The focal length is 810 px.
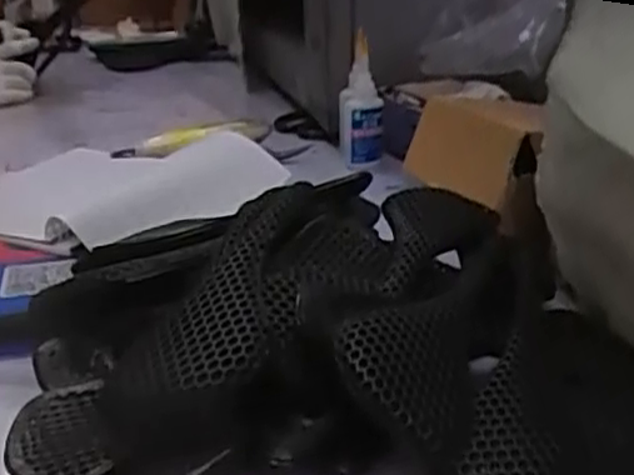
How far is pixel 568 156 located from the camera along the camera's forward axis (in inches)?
19.79

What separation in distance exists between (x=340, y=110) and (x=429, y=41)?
0.135 m

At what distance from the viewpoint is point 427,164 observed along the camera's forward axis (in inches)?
28.37

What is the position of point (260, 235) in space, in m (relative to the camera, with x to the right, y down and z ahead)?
(-0.033, -0.001, 0.470)

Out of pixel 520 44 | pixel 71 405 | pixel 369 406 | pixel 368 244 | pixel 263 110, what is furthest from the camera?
pixel 263 110

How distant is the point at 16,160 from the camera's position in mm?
926

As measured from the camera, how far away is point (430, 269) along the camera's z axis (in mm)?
513

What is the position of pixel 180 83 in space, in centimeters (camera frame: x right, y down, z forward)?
(-21.7, -24.6, 129.2)

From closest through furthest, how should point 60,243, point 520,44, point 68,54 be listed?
point 60,243, point 520,44, point 68,54

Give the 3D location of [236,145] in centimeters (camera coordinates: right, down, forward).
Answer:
(-7.8, -8.9, 78.6)

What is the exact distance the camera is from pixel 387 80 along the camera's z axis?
2.839 ft

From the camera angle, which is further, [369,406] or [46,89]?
[46,89]

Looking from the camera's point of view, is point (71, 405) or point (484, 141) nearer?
point (71, 405)

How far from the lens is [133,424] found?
1.297ft

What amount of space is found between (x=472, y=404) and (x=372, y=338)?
58 millimetres

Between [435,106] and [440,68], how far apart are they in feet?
0.646

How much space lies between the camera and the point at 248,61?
99.9cm

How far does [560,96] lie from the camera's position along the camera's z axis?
50.8cm

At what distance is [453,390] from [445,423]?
0.082 ft

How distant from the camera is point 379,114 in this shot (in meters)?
0.814

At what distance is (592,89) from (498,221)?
0.369 feet

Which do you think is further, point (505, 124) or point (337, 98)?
point (337, 98)

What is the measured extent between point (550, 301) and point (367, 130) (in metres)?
0.353
